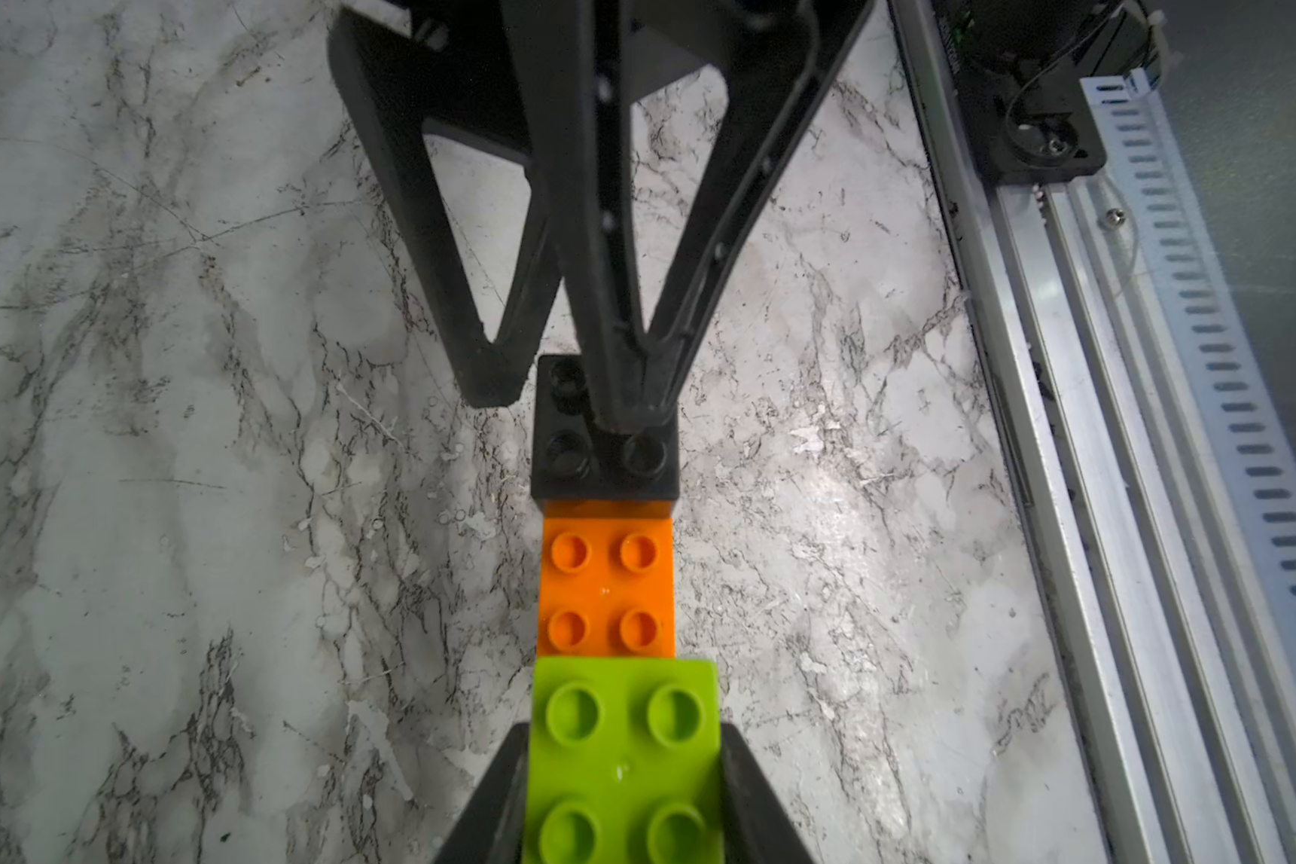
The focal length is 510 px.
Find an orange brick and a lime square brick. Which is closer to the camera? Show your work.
Orange brick: pixel (606, 585), depth ≈ 10.4 cm
Lime square brick: pixel (621, 817), depth ≈ 7.7 cm
Depths: 7.7 < 10.4
Closer to the camera: lime square brick
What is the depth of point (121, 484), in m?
0.24
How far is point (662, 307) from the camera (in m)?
0.09
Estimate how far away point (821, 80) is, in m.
0.09
